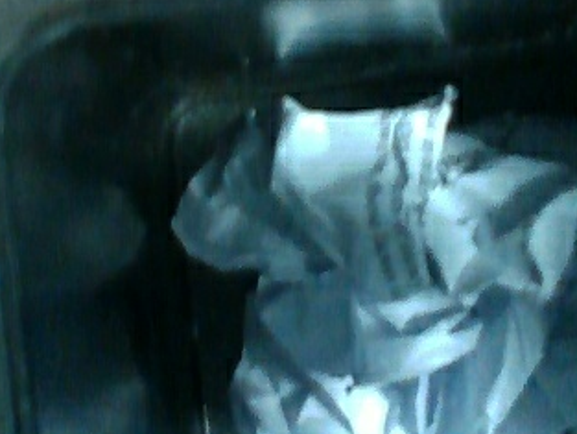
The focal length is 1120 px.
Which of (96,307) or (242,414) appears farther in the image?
(242,414)

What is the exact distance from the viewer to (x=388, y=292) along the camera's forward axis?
0.535 ft

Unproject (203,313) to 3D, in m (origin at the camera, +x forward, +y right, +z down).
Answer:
(0.211, -0.016, 0.018)

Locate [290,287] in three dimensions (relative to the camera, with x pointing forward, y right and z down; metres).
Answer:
(0.175, 0.000, 0.011)

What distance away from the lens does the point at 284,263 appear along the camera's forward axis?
0.554ft

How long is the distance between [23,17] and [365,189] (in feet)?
0.29

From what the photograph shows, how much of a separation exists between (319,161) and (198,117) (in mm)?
56

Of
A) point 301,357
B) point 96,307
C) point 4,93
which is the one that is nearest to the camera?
point 4,93

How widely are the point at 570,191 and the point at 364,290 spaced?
32 mm

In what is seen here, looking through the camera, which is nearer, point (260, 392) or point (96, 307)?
point (96, 307)

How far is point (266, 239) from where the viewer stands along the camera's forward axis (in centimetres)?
16.9

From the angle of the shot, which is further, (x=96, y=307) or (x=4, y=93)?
(x=96, y=307)

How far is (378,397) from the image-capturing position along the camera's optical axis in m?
0.18

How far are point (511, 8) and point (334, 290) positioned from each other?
0.222 feet

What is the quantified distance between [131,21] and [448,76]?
5.24 inches

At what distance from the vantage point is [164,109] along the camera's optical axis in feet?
0.68

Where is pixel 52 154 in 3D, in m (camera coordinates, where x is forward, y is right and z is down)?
(0.101, -0.022, -0.006)

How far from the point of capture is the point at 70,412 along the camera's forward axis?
9.9 cm

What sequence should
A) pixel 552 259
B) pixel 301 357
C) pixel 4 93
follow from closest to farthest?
pixel 4 93 → pixel 552 259 → pixel 301 357

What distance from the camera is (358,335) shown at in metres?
0.17

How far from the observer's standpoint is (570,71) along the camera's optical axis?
20.9cm

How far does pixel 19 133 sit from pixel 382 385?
0.337 feet

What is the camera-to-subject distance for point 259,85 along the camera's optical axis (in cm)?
20.8
